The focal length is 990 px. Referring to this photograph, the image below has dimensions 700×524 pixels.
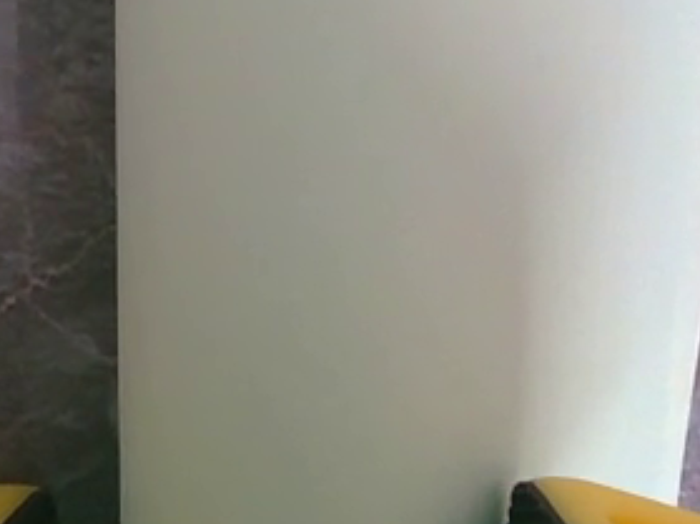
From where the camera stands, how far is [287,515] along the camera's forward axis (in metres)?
0.105

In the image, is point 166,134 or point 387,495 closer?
point 166,134

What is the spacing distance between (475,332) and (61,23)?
0.186 ft

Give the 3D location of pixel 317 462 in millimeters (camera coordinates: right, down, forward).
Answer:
(-4, 21, 105)

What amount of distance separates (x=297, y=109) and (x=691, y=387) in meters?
0.077

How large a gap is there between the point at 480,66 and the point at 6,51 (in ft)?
0.161

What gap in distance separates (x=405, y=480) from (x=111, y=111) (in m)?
0.052

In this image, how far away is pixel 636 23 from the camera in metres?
0.116

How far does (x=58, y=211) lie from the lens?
0.282 feet

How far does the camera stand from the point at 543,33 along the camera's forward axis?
10.8cm

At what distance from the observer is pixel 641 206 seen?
0.409ft

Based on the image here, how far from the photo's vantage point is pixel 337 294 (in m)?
0.101

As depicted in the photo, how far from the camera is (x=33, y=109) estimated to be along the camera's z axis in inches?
3.24

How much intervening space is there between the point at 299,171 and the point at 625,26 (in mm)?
46

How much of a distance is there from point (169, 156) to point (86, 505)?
0.113ft

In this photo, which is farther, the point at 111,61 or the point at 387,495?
the point at 387,495

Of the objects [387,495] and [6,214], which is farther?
[387,495]

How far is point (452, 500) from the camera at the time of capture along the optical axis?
11.6cm

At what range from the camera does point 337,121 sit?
0.096 m

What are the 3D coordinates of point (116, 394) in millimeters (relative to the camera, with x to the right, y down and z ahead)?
(-22, 13, 94)

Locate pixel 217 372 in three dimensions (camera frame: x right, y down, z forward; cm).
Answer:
(-1.3, 1.1, 9.8)
